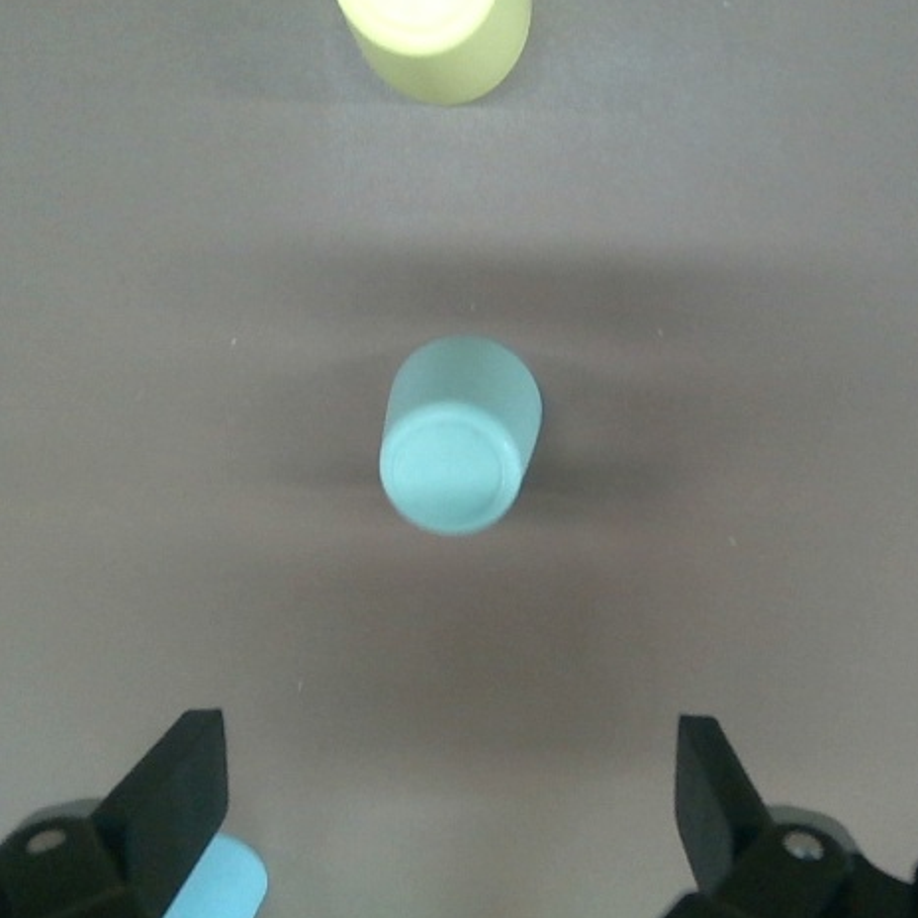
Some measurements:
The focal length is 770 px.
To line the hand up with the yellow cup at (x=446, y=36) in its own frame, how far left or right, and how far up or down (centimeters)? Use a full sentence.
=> Move the gripper 0.9 centimeters to the left and 18.5 centimeters up.
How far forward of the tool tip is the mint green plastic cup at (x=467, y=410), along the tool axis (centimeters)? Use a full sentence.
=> Along where the gripper points, the separation between its tips and the mint green plastic cup at (x=467, y=410) is 14.1 centimeters.
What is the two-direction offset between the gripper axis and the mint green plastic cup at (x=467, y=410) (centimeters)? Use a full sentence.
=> Move the gripper 0.4 centimeters to the left and 6.1 centimeters up.
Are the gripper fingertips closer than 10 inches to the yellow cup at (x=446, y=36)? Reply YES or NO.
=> YES
